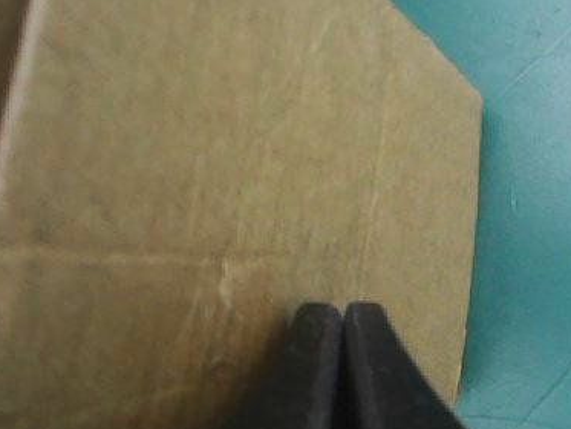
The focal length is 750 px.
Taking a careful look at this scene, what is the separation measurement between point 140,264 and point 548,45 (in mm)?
191

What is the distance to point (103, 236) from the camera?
8.8 cm

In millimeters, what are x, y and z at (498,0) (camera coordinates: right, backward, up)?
(72, -249, 72)

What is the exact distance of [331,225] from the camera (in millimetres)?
142

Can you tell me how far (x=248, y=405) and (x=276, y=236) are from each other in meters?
0.038

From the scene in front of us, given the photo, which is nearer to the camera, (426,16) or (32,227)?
(32,227)

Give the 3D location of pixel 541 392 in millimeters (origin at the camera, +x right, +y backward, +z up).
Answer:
(83, -245, -57)

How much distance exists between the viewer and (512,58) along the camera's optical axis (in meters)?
0.247

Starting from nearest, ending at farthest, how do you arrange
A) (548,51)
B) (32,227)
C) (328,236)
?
1. (32,227)
2. (328,236)
3. (548,51)

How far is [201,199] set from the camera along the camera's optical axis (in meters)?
0.103

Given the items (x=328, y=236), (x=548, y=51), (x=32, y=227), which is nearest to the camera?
(x=32, y=227)

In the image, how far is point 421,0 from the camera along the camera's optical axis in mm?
259

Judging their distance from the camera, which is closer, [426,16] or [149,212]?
[149,212]

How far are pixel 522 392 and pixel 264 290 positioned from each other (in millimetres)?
157

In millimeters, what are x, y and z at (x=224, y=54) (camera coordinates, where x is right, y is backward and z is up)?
(-8, -103, 22)

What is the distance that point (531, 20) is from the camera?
0.802 ft

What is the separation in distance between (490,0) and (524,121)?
43 millimetres

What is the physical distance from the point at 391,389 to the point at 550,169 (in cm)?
17.1

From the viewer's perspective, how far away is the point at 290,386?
9.3cm

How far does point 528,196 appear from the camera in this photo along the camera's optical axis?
246mm

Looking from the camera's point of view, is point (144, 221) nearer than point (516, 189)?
Yes

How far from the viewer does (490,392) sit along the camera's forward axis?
0.251m
